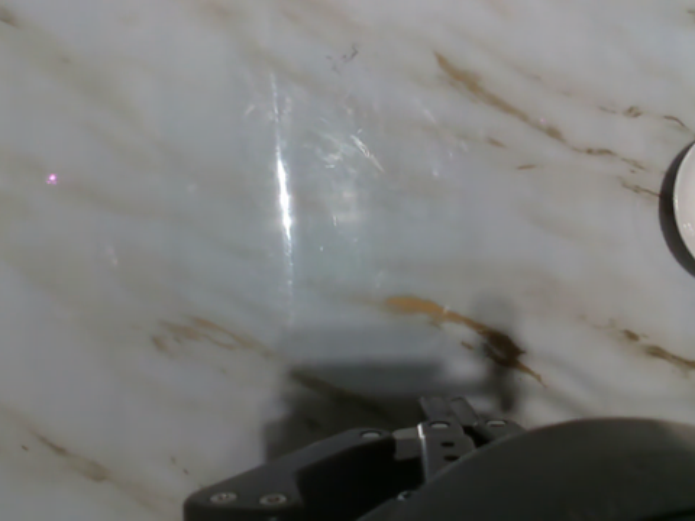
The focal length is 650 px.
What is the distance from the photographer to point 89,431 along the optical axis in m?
0.397

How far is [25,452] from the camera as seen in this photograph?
394 millimetres

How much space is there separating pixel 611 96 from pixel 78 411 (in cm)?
38.6

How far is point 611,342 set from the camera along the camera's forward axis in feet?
1.374

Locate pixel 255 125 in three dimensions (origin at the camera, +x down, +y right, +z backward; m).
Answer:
(-0.084, -0.057, -0.407)

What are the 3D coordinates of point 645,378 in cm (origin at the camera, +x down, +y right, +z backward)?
(7.5, 18.8, -42.0)

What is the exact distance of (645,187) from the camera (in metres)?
0.422

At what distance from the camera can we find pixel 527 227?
417 millimetres

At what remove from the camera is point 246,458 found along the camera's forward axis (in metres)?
0.403

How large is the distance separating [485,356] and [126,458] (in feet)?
0.756

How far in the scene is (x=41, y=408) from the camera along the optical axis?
0.395 meters

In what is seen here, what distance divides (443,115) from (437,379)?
0.547 ft

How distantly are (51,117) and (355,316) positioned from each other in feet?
0.732

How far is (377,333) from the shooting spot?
41.0 centimetres

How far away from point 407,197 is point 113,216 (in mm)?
182

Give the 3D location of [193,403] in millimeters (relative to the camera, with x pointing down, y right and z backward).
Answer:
(88, -95, -401)

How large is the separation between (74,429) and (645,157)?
394mm

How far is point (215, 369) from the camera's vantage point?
0.403 meters
